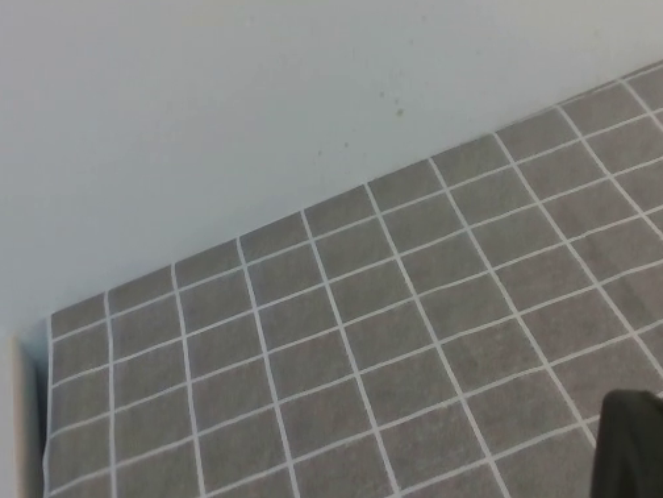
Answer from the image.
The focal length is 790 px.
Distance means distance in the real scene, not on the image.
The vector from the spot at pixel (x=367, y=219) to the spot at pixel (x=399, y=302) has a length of 92 mm.
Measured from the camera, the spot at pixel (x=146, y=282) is 605 mm away.
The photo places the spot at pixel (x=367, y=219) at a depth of 588 mm.
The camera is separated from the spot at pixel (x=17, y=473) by 505 mm.
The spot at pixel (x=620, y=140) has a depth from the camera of 573 mm.
